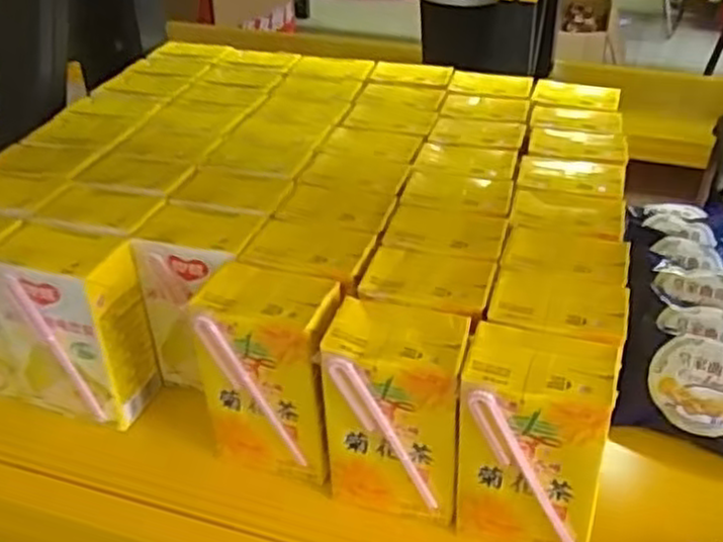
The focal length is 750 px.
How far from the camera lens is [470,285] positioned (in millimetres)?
368

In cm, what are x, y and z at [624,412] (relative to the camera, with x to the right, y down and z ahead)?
(15.0, 8.0, 41.7)

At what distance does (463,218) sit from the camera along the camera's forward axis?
42.1 centimetres

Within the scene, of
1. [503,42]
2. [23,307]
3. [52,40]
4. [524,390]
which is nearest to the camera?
[524,390]

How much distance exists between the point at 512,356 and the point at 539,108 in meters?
0.28

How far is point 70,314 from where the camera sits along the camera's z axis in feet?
1.31

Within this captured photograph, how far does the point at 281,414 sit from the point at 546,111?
30.2 centimetres

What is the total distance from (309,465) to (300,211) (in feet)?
0.46

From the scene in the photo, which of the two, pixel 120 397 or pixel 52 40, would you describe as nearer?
pixel 120 397

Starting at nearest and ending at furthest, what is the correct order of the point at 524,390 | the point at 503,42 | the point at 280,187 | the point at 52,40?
the point at 524,390 < the point at 280,187 < the point at 52,40 < the point at 503,42

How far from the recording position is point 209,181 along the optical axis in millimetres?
460

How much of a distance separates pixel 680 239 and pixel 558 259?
16.8 centimetres

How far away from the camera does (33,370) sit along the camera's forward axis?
433 millimetres

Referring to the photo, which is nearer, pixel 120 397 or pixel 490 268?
pixel 490 268

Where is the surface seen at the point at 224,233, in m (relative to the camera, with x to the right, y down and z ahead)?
(-0.074, -0.021, 0.411)

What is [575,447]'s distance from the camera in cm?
31.1

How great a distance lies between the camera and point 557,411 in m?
0.30

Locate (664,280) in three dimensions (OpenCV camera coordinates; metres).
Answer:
(0.193, 0.006, 0.465)

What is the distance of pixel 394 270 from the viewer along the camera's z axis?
1.254ft

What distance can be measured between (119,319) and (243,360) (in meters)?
0.09

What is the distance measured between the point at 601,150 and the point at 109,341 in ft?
1.05

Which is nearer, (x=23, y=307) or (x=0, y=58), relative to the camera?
(x=23, y=307)

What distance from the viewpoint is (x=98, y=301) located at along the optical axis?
39.6 cm
